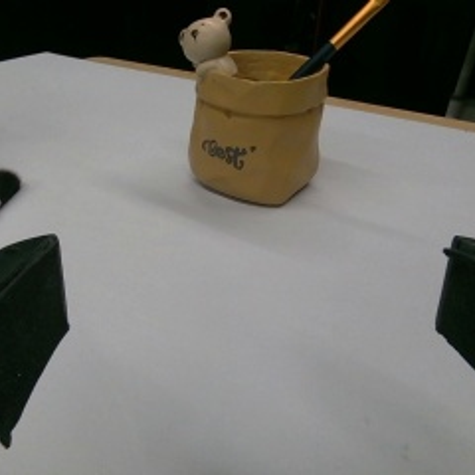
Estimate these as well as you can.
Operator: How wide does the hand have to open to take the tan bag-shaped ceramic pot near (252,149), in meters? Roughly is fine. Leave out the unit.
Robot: 0.08
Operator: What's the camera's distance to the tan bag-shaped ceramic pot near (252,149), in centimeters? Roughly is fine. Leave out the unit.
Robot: 25
